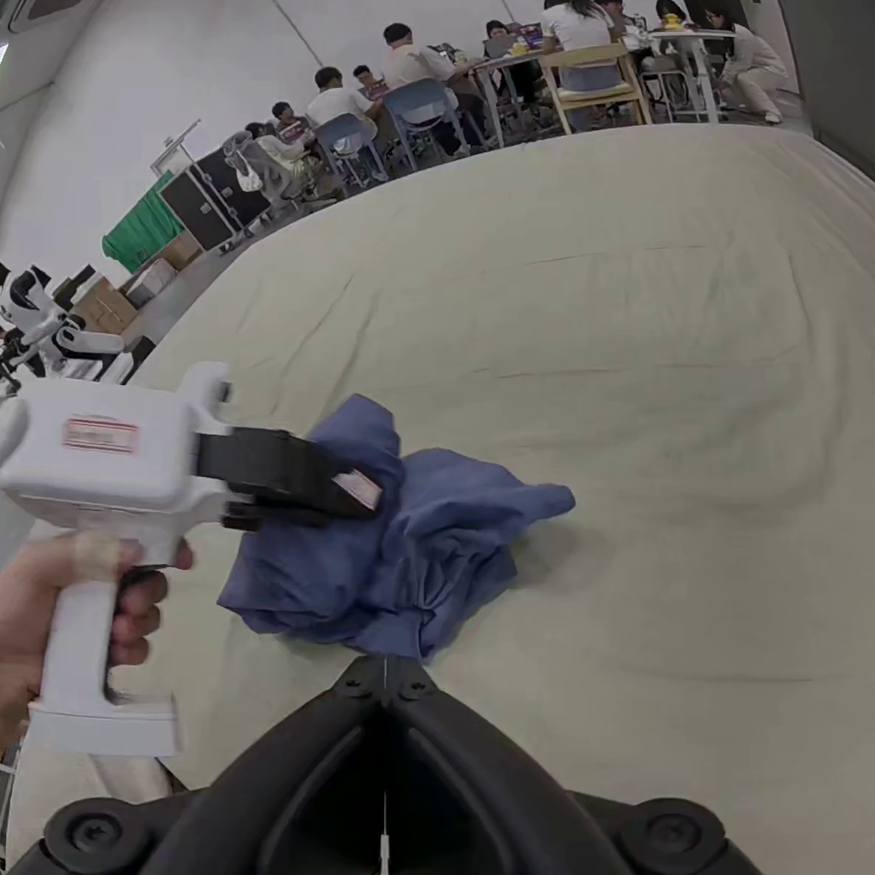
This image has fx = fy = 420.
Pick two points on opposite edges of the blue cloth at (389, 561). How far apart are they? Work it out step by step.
Actual span ≈ 16.0 cm
Opposite edges: (352, 646), (440, 449)
Apparent span = sqrt((440 - 352)^2 + (646 - 449)^2) = 216 px
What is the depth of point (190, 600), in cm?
41.8
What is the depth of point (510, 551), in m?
0.29
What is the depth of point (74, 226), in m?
6.13
